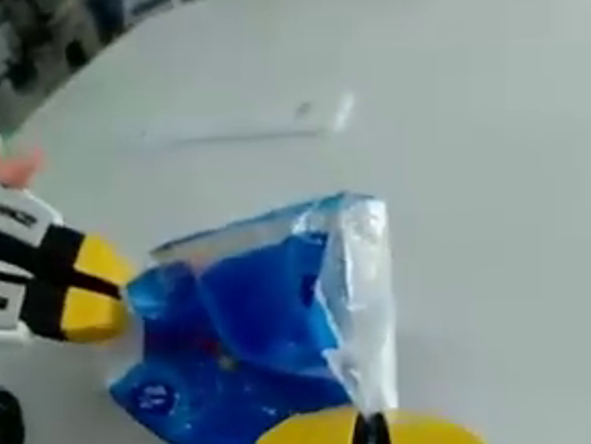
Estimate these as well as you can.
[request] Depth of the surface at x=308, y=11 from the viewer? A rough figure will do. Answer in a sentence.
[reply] The surface at x=308, y=11 has a depth from the camera of 584 mm.
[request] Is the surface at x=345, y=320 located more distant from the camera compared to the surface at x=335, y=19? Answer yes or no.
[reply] no
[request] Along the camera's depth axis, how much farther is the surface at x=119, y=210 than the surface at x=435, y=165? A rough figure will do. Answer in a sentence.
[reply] In this image, the surface at x=119, y=210 is behind the surface at x=435, y=165 by roughly 97 mm.
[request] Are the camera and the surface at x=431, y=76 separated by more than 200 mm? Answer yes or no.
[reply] yes
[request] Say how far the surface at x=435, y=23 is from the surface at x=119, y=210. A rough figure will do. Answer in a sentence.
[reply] In the real scene, the surface at x=435, y=23 and the surface at x=119, y=210 are separated by 375 mm, point to point.
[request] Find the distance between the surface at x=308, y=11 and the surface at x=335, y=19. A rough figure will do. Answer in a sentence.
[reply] The distance from the surface at x=308, y=11 to the surface at x=335, y=19 is 84 mm.
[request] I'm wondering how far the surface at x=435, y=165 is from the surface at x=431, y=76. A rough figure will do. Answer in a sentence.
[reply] The surface at x=435, y=165 lies at a distance from the surface at x=431, y=76 of about 123 mm.
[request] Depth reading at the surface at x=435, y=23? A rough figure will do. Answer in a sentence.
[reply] The estimated depth of the surface at x=435, y=23 from the camera is 423 mm.
